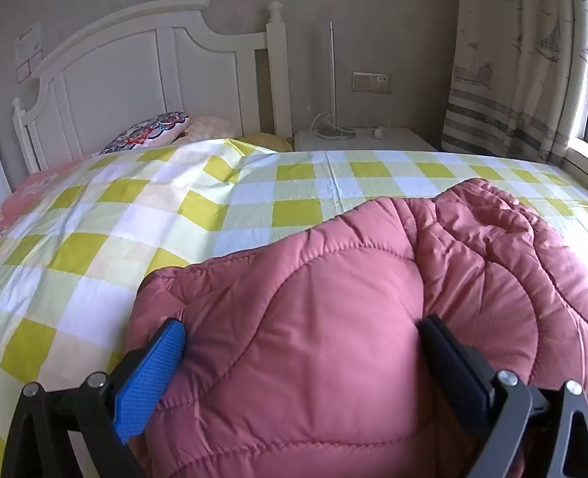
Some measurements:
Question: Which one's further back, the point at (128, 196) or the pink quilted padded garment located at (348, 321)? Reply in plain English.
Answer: I'd go with the point at (128, 196).

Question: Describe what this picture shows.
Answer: A two-fingered gripper is at a pink quilted garment on a bed with a yellow and white checked cover, with a white headboard and a curtain behind.

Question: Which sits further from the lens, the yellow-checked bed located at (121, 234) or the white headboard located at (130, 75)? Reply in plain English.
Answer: The white headboard is further.

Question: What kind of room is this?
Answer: A bedroom

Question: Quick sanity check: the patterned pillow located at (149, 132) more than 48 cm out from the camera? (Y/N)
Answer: Y.

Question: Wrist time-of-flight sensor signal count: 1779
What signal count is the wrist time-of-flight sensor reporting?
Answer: The wrist time-of-flight sensor reports a signal count of 1779.

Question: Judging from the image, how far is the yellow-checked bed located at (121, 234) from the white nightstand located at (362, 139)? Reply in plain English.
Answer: Around 94.8 cm, point to point.

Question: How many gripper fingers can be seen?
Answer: Two gripper fingers

